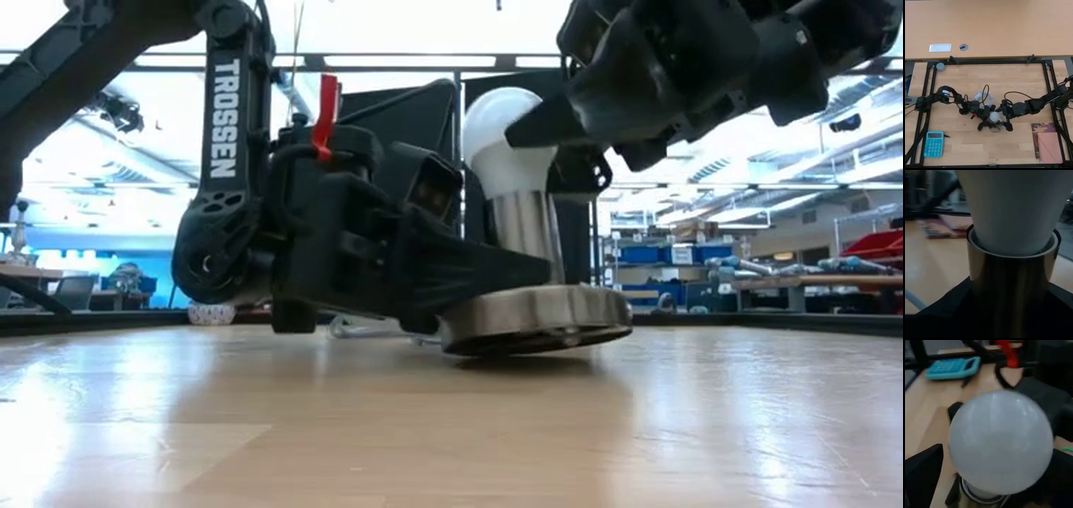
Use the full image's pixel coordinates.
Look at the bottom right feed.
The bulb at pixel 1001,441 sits 4.0 centimetres from the gripper's fingertips.
